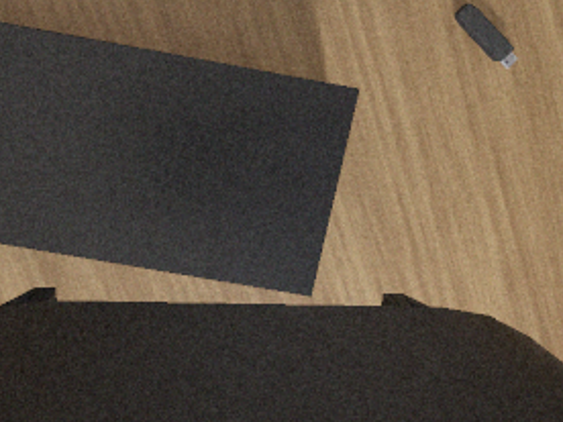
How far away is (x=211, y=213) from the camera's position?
0.803 feet

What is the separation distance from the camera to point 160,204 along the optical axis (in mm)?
239

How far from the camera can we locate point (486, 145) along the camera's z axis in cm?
32.2

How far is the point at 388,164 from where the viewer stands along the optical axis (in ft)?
1.03

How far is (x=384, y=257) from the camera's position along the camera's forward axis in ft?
1.08

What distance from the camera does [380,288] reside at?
13.17 inches

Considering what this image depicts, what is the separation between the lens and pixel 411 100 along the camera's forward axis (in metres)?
0.31

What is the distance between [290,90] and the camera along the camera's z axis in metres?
0.24

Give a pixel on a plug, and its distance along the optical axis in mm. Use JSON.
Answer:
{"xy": [486, 35], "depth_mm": 295}

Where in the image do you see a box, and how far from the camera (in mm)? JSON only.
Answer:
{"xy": [111, 151], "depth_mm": 228}
